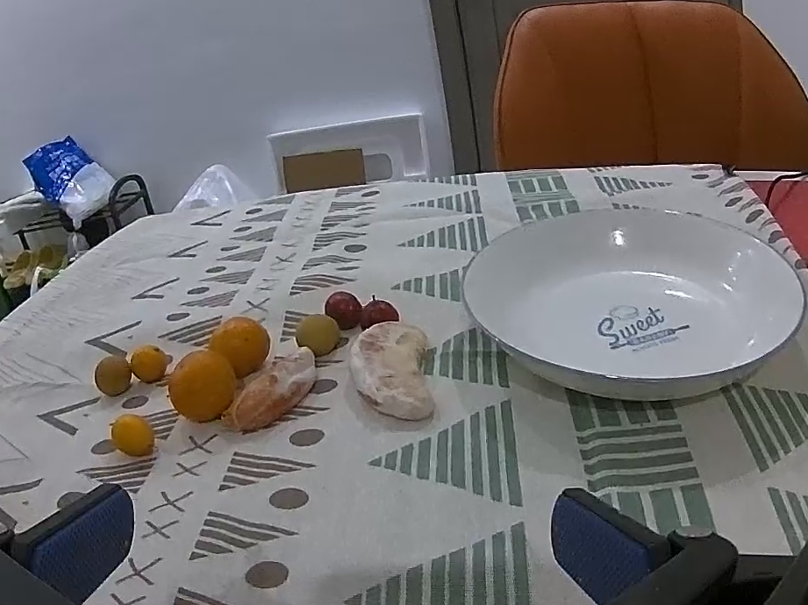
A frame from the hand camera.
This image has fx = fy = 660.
Quick check: width of the peeled pale segment seen at (x=386, y=370), in inches? Leave out the unit.
Answer:
1.5
Distance of the peeled pale segment seen at (x=386, y=370) from the lens, in inches? Leave out the unit.
Answer:
14.3
From where this photo was taken, how far away is the white plate, in inches? Leave out the unit.
Answer:
15.4
